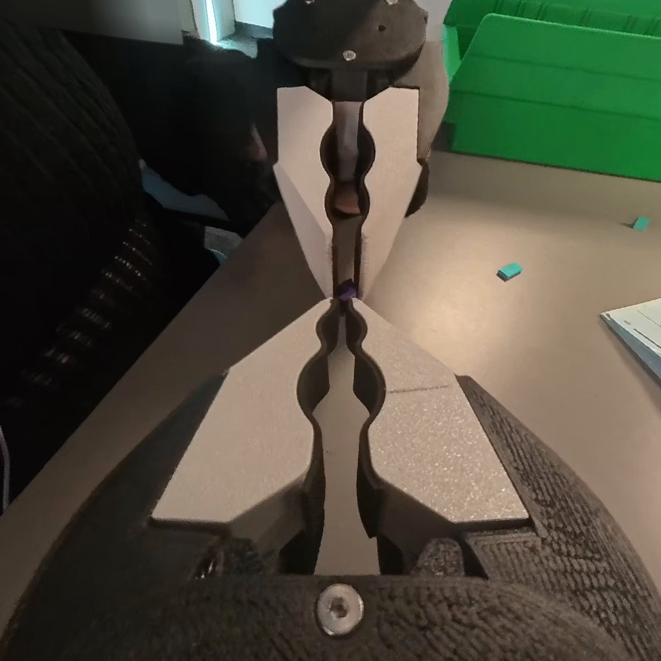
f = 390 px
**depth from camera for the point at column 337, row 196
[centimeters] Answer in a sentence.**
The point at column 337, row 196 sits 22.5cm from the camera.

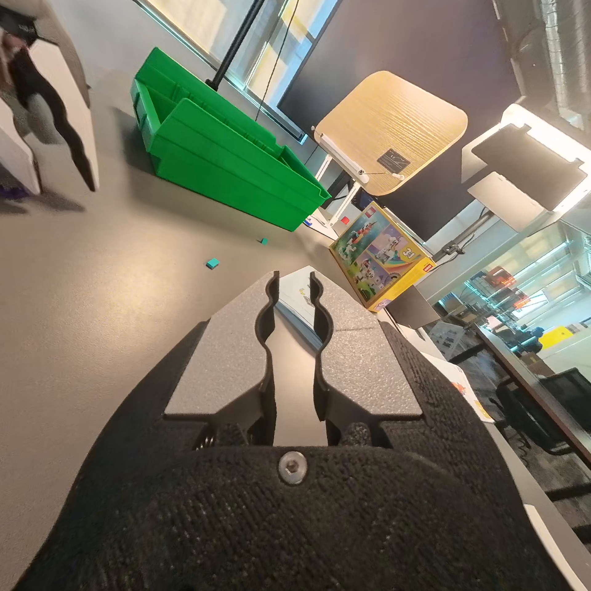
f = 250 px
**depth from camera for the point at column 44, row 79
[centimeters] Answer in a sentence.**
The point at column 44, row 79 sits 18.1cm from the camera.

